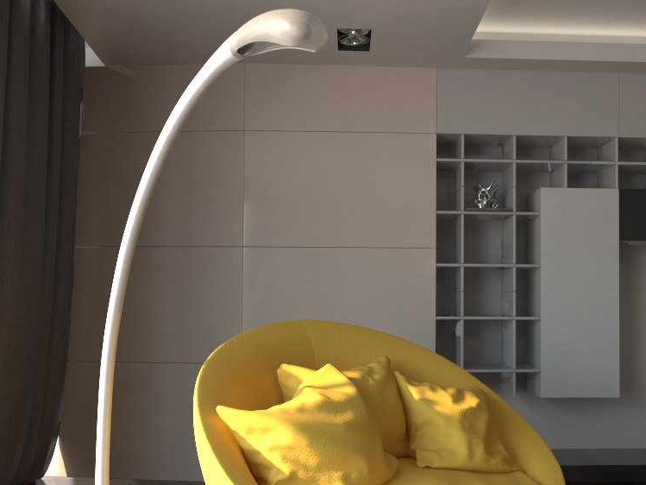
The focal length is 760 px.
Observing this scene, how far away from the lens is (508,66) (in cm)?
456

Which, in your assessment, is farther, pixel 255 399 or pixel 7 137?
pixel 7 137

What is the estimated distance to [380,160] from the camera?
460cm

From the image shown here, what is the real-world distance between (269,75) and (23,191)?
162cm

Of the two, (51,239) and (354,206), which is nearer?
(51,239)

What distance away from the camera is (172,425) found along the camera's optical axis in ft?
15.1

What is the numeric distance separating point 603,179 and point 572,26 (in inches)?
40.0

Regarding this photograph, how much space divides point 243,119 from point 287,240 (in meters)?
0.77

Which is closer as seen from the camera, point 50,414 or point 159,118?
point 50,414

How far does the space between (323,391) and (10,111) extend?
6.64 ft

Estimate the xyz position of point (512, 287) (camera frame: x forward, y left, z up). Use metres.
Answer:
(4.53, -1.16, -0.28)

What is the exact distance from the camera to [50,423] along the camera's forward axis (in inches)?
175

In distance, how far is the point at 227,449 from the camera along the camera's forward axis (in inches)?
95.3

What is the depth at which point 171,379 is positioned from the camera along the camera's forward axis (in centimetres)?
462

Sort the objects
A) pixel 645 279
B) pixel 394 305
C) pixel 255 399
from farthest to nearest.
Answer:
1. pixel 645 279
2. pixel 394 305
3. pixel 255 399

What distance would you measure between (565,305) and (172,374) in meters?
2.40

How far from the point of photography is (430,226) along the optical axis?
15.0 feet

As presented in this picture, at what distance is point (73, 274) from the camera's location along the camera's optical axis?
461 cm

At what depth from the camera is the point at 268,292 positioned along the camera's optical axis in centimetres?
457

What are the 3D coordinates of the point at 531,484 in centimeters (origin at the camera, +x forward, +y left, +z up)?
(279, -79, -92)

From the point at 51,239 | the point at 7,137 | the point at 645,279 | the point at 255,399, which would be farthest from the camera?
the point at 645,279

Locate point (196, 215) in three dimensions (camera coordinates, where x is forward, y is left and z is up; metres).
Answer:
(4.66, 0.75, 0.16)

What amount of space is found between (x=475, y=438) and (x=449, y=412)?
0.14 meters
